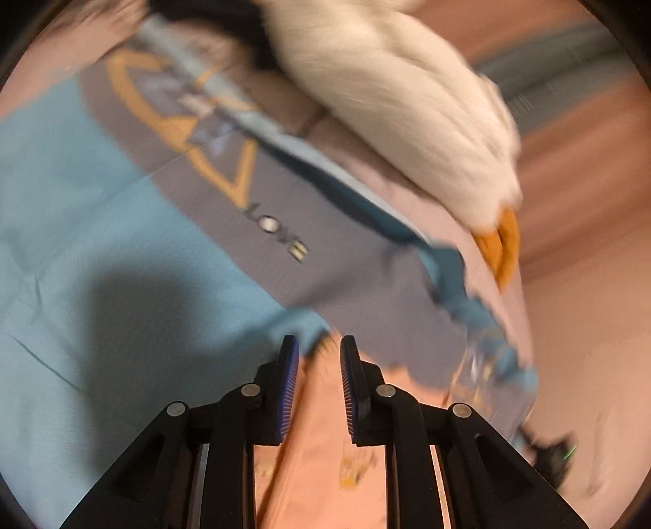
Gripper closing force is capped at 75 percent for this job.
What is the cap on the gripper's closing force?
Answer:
75 percent
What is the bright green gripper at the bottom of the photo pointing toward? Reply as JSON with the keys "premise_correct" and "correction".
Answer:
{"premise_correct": false, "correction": "The gripper is black, not bright green, and it points toward a pile of fabric."}
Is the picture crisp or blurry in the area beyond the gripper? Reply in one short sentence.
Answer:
The area beyond the gripper looks soft and blurry.
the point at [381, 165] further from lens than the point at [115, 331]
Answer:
yes
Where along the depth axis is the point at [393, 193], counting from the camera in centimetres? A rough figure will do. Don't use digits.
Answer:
twenty-eight centimetres
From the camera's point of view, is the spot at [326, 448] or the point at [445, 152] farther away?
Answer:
the point at [445, 152]
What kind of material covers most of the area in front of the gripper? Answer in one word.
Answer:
Fabric
